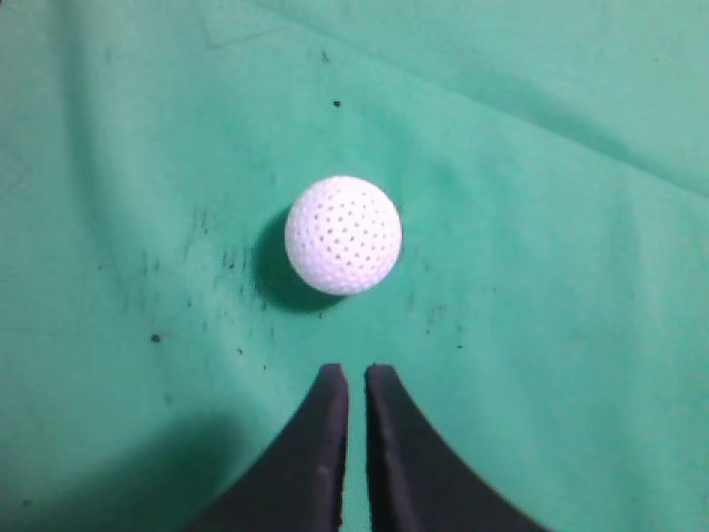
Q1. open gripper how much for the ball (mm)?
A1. 40

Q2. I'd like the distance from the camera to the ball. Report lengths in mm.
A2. 175

